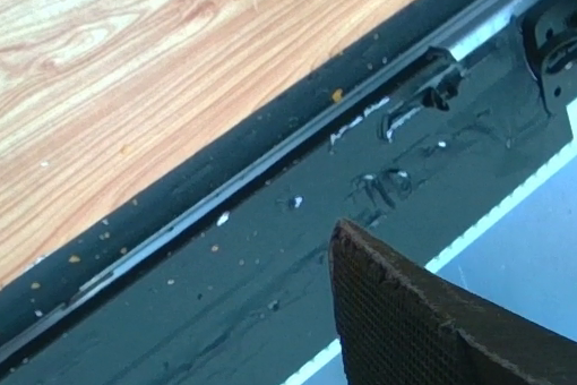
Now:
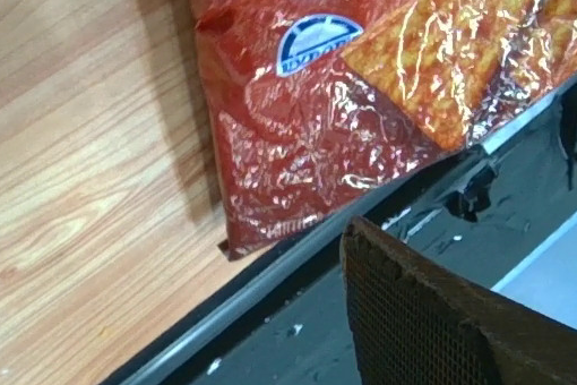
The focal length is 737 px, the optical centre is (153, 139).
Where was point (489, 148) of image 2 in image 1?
[456, 55]
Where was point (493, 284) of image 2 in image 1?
[489, 207]
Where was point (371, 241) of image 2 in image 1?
on the gripper
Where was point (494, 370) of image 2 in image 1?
on the gripper
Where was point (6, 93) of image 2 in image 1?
out of view
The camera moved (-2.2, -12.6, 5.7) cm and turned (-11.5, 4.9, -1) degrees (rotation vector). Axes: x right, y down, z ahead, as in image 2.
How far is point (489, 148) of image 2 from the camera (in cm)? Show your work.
Match in image 1: (456, 55)
Lens distortion: small
With the camera's turn undone = (456, 55) rotated by (11.5, -4.9, 1) degrees = (398, -90)
Shift in y = -90 − 148 = -238 px
Pixels from centre = -90 − 139 = -229 px
Depth = (focal length × move down − pixels from centre × move ahead) / shift = (737 × (-12.6) − (-229) × 5.7) / (-238) = (-9286.2 − (-1305.3)) / (-238) = -7980.9 / (-238) = 33.5 cm
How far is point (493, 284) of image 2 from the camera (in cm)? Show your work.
Match in image 1: (489, 207)
Lens distortion: small
With the camera's turn undone = (489, 207) rotated by (11.5, -4.9, 1) degrees = (416, 64)
Shift in y = 64 − 284 = -220 px
Pixels from centre = 64 − 139 = -75 px
Depth = (focal length × move down − pixels from centre × move ahead) / shift = (737 × (-12.6) − (-75) × 5.7) / (-220) = (-9286.2 − (-427.5)) / (-220) = -8858.7 / (-220) = 40.3 cm
